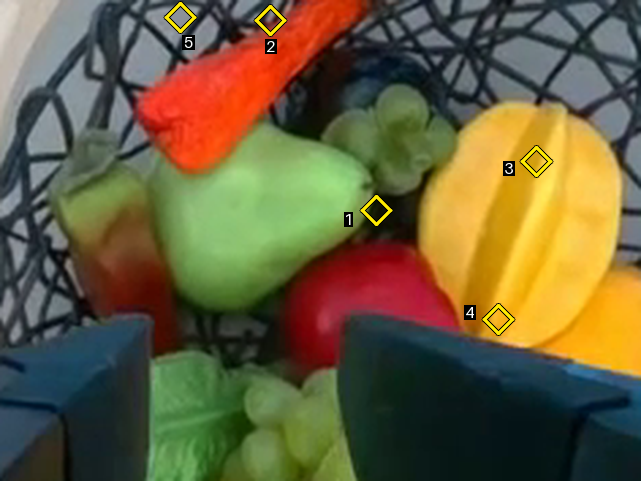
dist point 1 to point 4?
~0.062 m
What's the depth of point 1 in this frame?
~0.361 m
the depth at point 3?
~0.353 m
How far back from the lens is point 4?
~0.345 m
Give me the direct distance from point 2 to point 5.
~0.066 m
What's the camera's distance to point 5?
~0.403 m
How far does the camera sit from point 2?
~0.357 m
